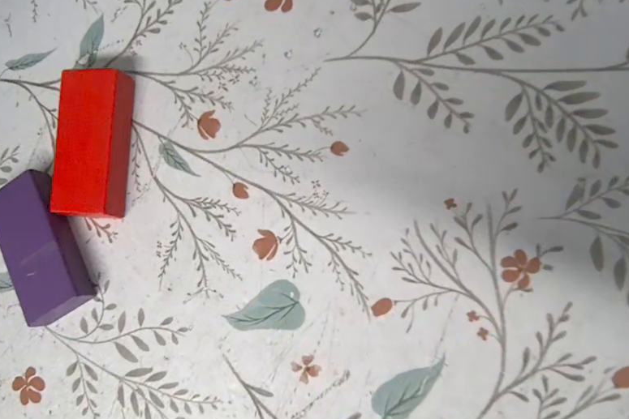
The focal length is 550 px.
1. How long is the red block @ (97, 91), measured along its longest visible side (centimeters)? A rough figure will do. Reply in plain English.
The length of the red block @ (97, 91) is about 6 centimeters.
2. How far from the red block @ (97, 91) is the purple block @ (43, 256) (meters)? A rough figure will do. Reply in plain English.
The vector from the purple block @ (43, 256) to the red block @ (97, 91) has a length of 0.07 meters.
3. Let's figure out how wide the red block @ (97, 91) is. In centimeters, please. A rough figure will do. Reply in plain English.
Width-wise, the red block @ (97, 91) comes in at 3 centimeters.
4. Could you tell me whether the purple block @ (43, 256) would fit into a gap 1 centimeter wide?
no
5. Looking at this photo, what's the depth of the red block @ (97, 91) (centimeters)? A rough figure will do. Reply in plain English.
The camera sees the red block @ (97, 91) at a depth of 24 centimeters.
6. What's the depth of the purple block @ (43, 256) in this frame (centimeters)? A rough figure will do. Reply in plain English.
The distance between the lens and the purple block @ (43, 256) is 24 centimeters.
